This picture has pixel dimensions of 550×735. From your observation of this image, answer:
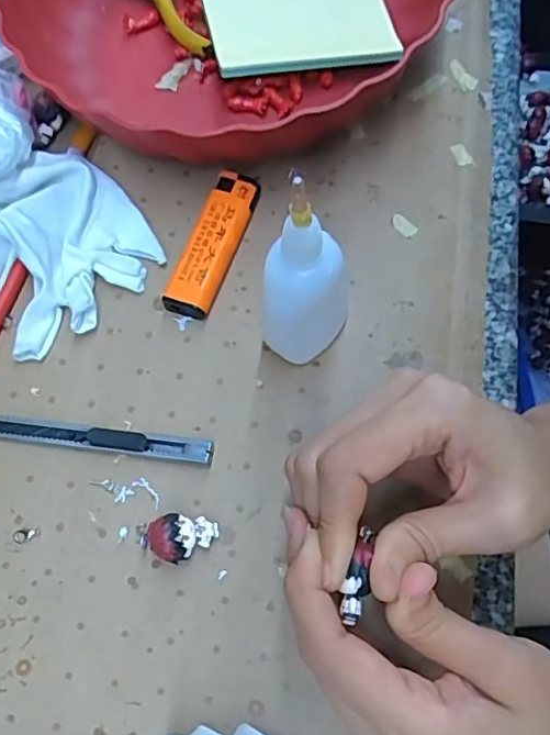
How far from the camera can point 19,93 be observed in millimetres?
358

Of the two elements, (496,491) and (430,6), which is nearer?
(496,491)

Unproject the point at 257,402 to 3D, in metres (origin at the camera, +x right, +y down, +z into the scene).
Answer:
(-0.009, 0.018, 0.295)

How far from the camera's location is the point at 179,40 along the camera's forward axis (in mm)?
386

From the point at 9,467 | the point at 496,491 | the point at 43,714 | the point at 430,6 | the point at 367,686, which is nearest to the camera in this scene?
the point at 367,686

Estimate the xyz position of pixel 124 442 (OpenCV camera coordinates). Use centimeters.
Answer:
(-6.9, 3.5, 28.2)

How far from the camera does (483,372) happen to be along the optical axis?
1.017 feet

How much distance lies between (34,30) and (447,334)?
292 millimetres

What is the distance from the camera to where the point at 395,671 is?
0.613 ft

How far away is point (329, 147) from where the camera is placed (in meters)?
0.35

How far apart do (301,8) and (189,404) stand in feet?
0.85

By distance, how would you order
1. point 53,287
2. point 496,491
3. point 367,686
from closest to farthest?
point 367,686 < point 496,491 < point 53,287

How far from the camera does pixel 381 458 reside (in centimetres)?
20.8

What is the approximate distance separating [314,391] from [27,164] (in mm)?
194

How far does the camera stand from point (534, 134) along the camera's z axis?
67.6cm

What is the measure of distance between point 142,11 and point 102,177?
0.13 metres

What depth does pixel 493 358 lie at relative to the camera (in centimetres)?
31.2

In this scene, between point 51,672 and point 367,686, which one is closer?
point 367,686

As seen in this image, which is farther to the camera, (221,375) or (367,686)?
(221,375)

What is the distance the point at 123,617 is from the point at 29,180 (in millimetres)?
228

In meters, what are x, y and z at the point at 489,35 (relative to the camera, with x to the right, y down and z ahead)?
(0.127, -0.195, 0.401)

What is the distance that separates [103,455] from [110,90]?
223 mm

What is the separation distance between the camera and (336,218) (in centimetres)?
33.6
